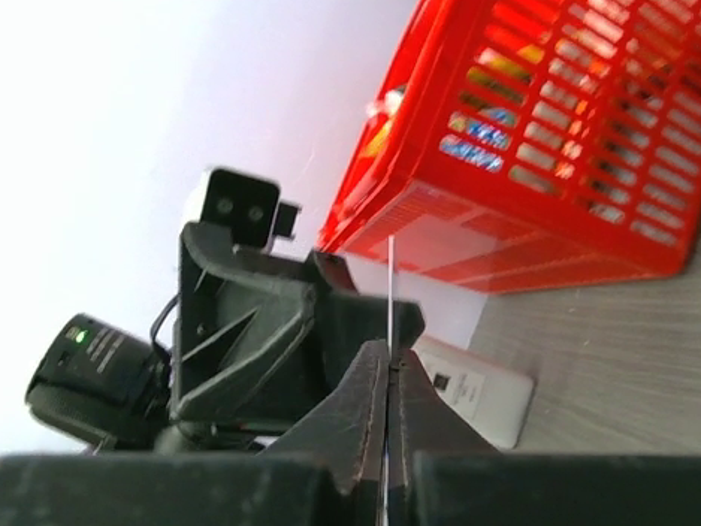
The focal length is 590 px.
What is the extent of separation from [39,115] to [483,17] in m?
0.617

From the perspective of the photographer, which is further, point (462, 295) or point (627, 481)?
point (462, 295)

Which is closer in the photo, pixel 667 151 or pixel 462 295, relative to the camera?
pixel 667 151

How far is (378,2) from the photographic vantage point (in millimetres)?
844

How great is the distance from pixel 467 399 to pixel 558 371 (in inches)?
3.50

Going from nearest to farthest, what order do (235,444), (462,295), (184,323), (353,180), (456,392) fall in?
(184,323) → (235,444) → (456,392) → (353,180) → (462,295)

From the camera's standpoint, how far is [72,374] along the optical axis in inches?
12.51

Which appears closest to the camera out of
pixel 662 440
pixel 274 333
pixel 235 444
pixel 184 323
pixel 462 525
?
pixel 462 525

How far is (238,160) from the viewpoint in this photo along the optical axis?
810 millimetres

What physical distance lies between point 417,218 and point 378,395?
356 mm

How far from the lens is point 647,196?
39.2 cm

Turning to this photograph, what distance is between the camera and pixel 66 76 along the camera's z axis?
77.2 centimetres

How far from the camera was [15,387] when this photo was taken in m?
0.757

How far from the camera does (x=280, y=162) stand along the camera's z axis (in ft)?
2.694

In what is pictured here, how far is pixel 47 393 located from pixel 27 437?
20.80 inches

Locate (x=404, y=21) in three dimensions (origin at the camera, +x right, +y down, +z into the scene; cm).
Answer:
(7.8, -34.6, 84.8)

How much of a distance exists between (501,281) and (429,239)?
149 millimetres

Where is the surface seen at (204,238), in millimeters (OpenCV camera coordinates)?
(-68, -11, 280)

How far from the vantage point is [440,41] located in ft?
1.153

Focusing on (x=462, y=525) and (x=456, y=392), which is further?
(x=456, y=392)

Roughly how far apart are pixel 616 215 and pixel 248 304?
0.290m

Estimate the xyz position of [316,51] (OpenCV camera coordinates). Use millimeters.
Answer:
(-46, -293, 831)

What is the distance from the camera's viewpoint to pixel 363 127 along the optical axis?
2.604 ft
